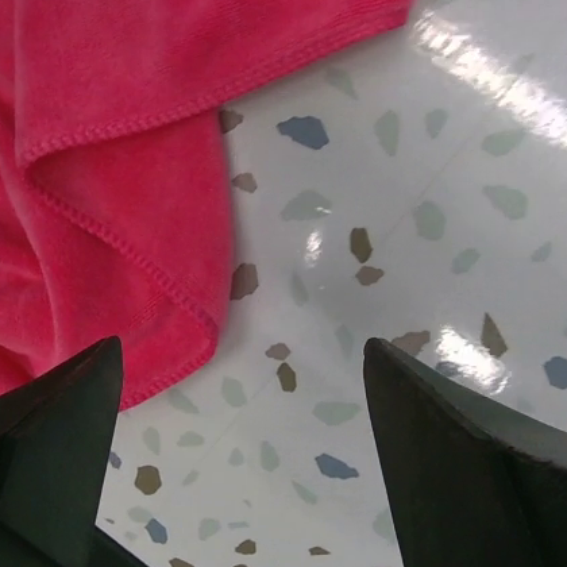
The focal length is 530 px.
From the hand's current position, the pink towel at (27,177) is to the left.
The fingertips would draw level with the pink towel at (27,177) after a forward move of 3.3 inches.
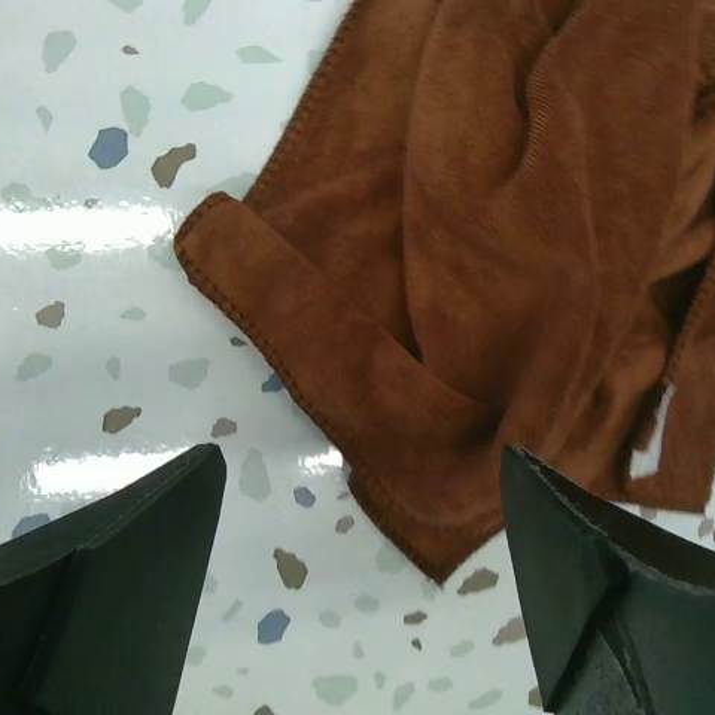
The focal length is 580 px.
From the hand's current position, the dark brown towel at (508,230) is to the right.
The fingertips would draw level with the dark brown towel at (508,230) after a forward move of 3.1 inches.
